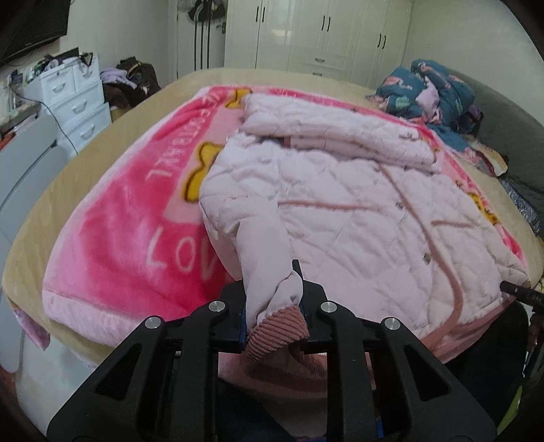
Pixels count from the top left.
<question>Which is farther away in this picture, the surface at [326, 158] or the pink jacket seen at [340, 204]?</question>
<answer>the surface at [326, 158]</answer>
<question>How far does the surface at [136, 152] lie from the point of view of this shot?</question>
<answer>approx. 13 inches</answer>
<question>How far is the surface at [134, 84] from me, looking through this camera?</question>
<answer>approx. 45 inches</answer>
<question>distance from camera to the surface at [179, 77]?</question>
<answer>approx. 102 inches</answer>
